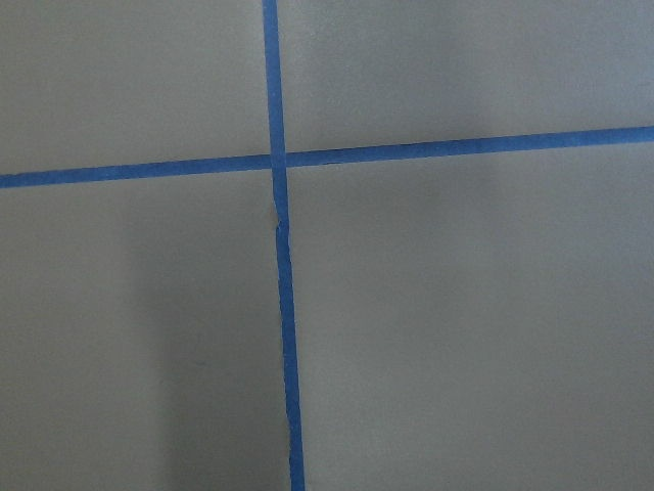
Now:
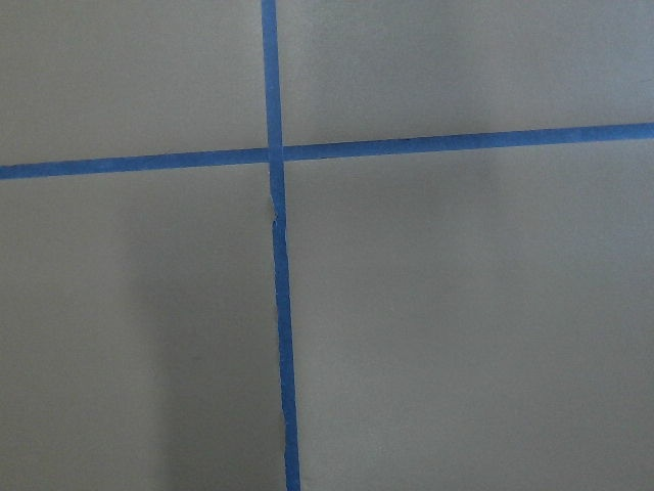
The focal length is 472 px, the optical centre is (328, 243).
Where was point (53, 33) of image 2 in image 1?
[57, 42]
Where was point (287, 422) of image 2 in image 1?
[292, 427]
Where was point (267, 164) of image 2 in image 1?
[270, 170]
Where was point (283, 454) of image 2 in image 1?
[288, 458]
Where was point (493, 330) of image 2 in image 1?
[495, 334]
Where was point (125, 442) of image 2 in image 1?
[131, 447]
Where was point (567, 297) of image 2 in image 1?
[569, 300]
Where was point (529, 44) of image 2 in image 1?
[529, 49]
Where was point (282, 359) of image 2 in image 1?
[286, 364]
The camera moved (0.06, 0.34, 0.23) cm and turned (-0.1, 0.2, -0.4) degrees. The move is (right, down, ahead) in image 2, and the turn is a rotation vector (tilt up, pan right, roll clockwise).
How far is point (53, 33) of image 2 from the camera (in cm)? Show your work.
Same point in image 1: (57, 42)
Lens distortion: small
With the camera's turn undone = (57, 42) rotated by (0.1, -0.2, 0.4) degrees = (56, 39)
Disparity in y = 39 - 33 = 6 px, too small to triangulate
Depth by eye ≈ 33.1 cm
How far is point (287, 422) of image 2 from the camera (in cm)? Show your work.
Same point in image 1: (292, 427)
Lens distortion: small
With the camera's turn undone = (292, 427) rotated by (0.1, -0.2, 0.4) degrees = (289, 426)
Disparity in y = 426 - 422 = 4 px, too small to triangulate
Depth by eye ≈ 32.7 cm
